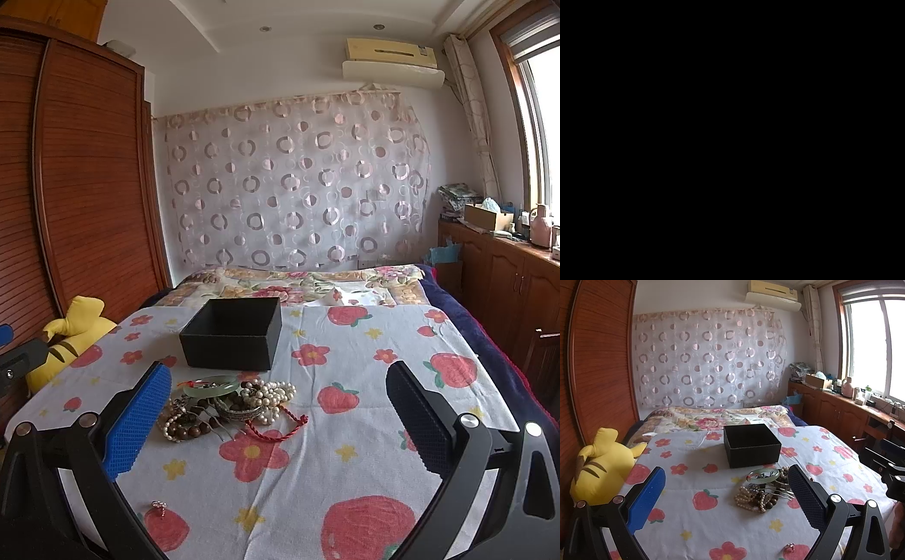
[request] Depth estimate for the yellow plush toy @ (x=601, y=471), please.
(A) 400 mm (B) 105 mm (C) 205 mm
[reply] A
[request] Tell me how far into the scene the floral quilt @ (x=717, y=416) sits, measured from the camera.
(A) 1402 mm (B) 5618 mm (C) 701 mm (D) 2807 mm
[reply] A
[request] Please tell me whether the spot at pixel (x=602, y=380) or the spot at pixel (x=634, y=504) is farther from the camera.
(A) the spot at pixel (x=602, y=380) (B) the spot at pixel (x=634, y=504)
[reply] A
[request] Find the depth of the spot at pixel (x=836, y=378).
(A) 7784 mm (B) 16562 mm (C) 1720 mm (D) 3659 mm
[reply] C
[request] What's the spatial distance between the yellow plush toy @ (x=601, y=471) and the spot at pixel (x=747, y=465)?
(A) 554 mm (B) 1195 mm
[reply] A
